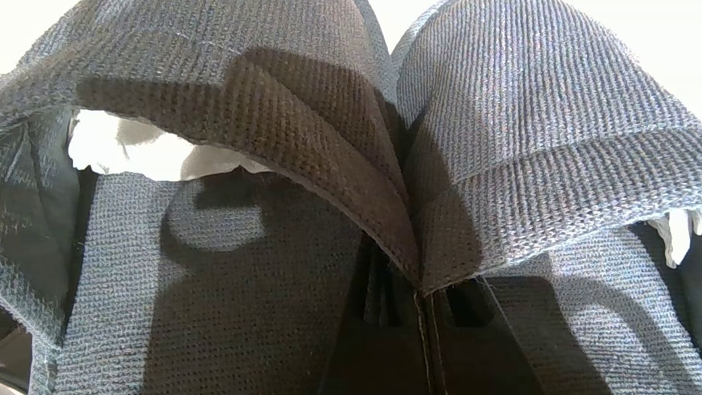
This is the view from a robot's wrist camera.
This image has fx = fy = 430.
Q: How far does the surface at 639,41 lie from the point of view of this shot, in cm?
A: 37 centimeters
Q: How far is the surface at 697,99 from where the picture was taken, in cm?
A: 38 centimeters
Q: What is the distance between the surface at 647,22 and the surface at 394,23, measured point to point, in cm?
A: 22 centimeters
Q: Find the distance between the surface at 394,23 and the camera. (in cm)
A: 37 centimeters
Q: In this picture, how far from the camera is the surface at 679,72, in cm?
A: 37 centimeters
